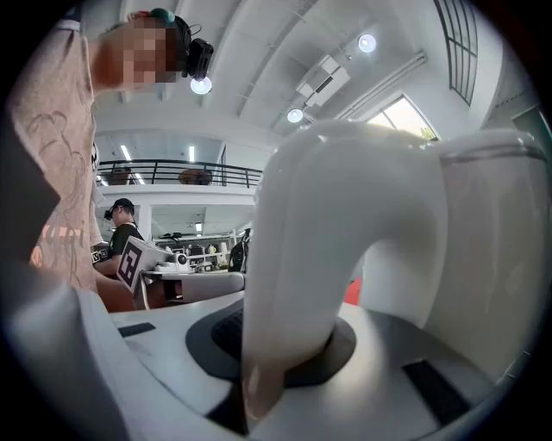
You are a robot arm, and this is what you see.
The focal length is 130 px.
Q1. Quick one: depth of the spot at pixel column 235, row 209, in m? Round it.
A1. Roughly 3.3 meters.

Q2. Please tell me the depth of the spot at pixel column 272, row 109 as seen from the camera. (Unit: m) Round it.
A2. Roughly 3.4 meters.

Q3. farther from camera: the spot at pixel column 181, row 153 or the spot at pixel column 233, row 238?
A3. The spot at pixel column 181, row 153.

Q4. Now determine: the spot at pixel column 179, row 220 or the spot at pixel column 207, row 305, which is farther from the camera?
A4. The spot at pixel column 179, row 220.

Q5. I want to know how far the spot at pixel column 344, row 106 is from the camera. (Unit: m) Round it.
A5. Roughly 2.7 meters.

